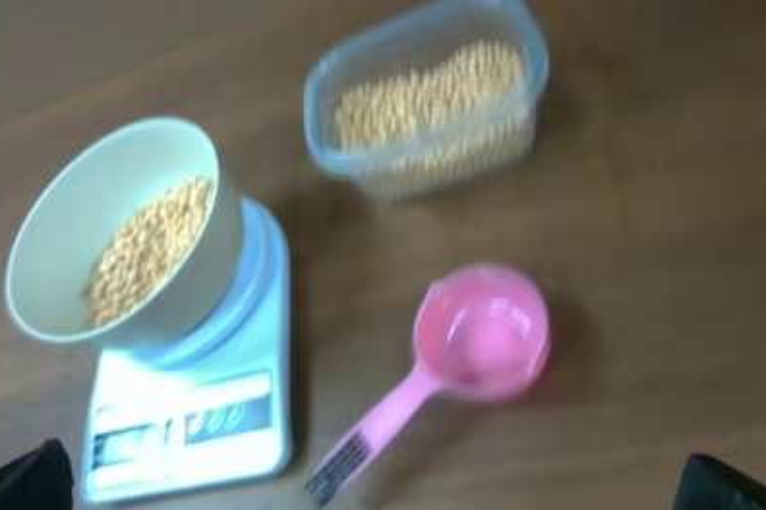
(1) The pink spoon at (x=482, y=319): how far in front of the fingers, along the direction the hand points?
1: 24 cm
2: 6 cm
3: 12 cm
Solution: 1
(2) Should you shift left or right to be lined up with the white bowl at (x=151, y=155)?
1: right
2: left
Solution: 2
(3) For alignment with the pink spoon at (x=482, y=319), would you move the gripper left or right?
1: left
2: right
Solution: 2
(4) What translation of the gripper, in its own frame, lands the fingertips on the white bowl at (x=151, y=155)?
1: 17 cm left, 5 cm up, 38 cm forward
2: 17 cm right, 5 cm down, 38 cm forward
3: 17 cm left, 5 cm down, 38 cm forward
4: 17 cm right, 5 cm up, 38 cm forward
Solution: 3
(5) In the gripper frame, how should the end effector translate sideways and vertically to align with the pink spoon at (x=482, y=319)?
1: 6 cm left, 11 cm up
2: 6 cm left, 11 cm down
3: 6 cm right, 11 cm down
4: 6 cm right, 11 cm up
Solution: 3
